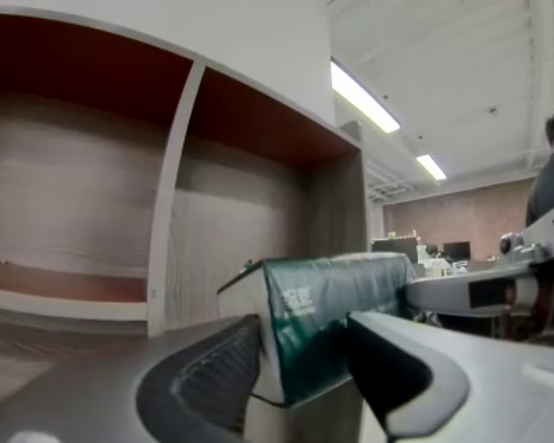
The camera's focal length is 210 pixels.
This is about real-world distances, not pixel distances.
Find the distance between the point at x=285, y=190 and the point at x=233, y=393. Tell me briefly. It comes to 330 millimetres.
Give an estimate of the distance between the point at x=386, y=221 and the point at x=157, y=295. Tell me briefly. Around 5110 millimetres.
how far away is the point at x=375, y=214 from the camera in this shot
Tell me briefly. Depth: 4316 millimetres.
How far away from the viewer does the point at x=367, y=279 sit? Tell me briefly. Its depth is about 107 millimetres.
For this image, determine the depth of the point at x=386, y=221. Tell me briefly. 4502 millimetres, roughly.
